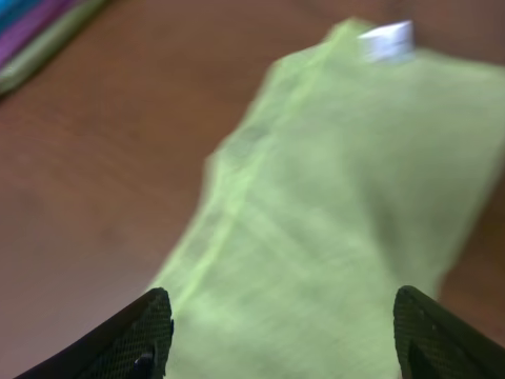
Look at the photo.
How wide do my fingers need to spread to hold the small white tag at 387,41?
About 3.2 cm

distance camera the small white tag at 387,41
About 23.9 cm

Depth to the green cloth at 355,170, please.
About 22.4 cm

